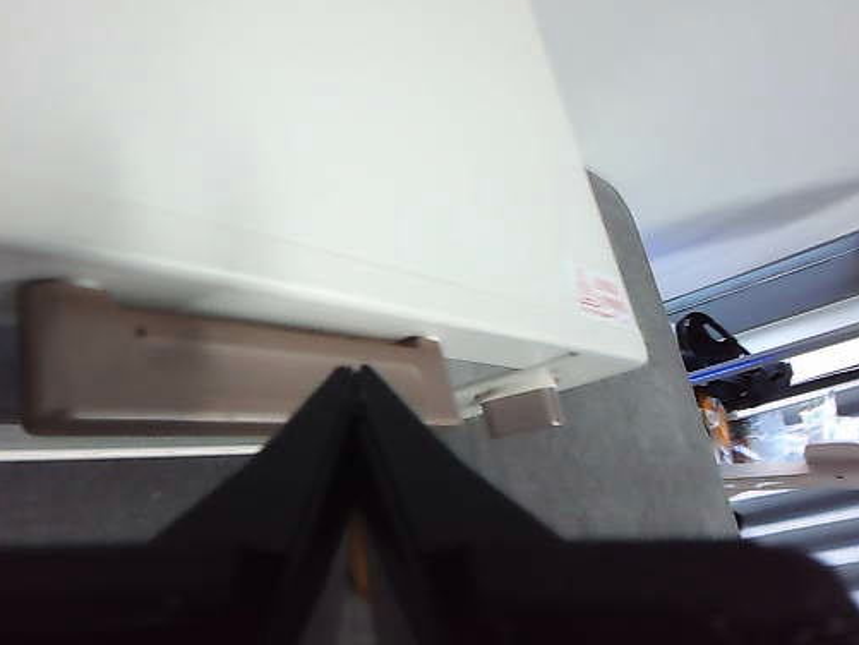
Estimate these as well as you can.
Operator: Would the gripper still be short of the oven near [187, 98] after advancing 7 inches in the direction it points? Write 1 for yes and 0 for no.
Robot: 0
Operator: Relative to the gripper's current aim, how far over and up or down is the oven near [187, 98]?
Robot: 1.6 inches left and 1.4 inches up
